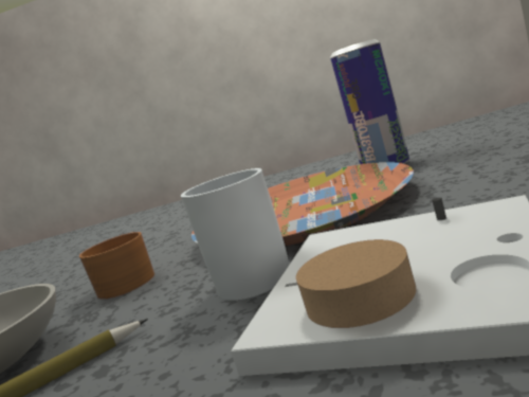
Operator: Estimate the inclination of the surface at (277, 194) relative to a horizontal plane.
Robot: approximately 30°
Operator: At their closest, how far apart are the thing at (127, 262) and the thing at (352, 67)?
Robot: approximately 9.4 inches
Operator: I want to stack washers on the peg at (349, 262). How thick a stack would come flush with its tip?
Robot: approximately 0.7 inches
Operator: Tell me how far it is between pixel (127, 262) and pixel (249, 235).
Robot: approximately 5.3 inches
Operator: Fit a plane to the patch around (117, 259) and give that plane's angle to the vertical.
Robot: approximately 2°
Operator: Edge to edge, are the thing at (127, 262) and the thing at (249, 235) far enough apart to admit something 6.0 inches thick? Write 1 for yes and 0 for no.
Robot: 0
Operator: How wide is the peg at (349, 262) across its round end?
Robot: approximately 2.0 inches
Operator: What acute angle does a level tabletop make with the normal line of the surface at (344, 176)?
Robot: approximately 59°
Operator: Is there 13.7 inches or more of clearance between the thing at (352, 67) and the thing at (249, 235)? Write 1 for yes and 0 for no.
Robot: 0
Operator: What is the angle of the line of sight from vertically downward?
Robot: approximately 79°
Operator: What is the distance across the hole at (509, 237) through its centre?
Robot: approximately 0.5 inches
